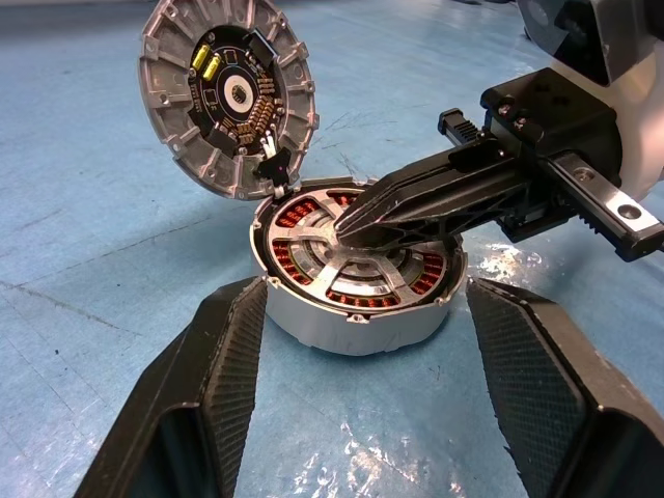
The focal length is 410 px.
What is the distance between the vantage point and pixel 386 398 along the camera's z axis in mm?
159

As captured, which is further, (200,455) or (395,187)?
(395,187)

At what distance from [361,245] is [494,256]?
106mm

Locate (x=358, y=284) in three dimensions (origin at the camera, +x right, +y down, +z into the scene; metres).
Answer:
(0.010, 0.013, 0.164)

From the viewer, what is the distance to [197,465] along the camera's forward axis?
6.6 centimetres

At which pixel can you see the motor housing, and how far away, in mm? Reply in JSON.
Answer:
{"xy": [358, 274], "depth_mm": 167}

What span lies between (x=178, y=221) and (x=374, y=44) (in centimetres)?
42.5

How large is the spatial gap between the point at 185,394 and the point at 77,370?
0.12m

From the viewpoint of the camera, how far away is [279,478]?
0.13 m

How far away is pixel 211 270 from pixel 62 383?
0.07 metres

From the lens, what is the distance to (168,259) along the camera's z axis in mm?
198

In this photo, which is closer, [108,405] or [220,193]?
[108,405]

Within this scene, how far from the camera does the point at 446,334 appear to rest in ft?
0.61

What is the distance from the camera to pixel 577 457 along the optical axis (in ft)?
0.21

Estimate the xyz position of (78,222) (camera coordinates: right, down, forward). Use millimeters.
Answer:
(-131, -15, 209)

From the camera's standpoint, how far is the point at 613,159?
147mm

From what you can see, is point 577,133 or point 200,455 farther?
point 577,133

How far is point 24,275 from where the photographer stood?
0.18 meters

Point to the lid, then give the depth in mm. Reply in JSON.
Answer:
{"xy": [230, 95], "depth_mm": 174}
